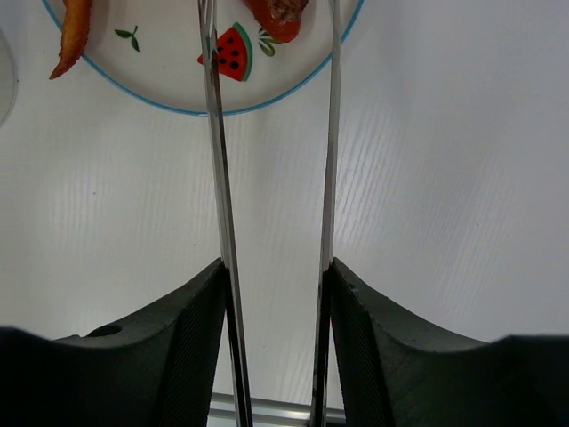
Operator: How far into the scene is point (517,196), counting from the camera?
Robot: 27.5 centimeters
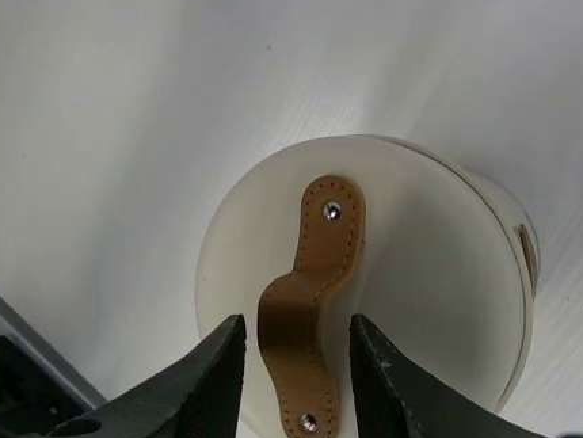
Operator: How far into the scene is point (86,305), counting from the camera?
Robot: 43.1 centimeters
